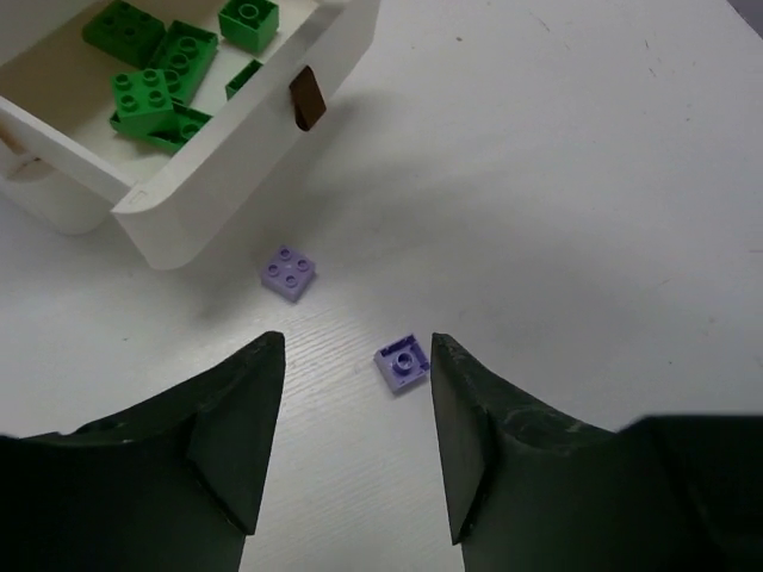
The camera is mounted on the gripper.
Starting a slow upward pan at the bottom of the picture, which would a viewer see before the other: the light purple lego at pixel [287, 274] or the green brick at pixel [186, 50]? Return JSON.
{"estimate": "the light purple lego"}
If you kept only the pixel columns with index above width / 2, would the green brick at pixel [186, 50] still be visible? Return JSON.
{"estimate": "no"}
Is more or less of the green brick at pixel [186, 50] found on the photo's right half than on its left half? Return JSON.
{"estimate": "less"}
